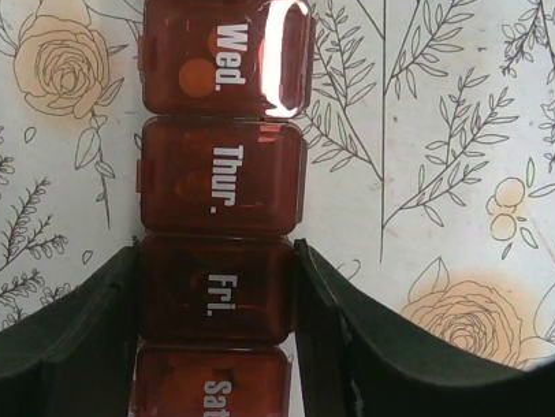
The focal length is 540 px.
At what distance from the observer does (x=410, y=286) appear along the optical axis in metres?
0.165

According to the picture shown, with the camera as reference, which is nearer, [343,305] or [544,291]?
[343,305]

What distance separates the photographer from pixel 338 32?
15.0cm

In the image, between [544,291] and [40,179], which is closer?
[40,179]

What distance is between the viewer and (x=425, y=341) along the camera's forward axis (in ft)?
0.285

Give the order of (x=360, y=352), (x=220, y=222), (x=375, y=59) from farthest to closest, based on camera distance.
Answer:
1. (x=375, y=59)
2. (x=220, y=222)
3. (x=360, y=352)

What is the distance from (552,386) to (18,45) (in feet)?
0.466

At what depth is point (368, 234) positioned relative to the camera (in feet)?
0.526

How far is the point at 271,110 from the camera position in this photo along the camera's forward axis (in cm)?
12.6

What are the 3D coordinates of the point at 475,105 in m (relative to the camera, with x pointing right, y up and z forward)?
(0.057, 0.030, 0.160)

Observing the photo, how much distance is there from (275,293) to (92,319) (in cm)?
5.3

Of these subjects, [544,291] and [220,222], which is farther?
[544,291]

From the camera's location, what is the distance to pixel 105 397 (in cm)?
9.9

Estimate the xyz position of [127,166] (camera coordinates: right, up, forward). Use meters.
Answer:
(-0.042, 0.012, 0.146)

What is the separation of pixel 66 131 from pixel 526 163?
0.133 metres

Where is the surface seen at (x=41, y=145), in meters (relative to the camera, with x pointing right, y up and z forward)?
(-0.065, 0.017, 0.141)

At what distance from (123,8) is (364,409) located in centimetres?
11.5

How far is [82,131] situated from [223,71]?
4.7 cm

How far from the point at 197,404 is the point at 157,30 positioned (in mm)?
91

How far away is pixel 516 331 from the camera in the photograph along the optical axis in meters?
0.173

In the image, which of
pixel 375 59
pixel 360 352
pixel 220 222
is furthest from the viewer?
pixel 375 59

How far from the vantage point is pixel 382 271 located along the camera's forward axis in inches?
6.41

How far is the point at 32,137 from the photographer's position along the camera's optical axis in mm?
140
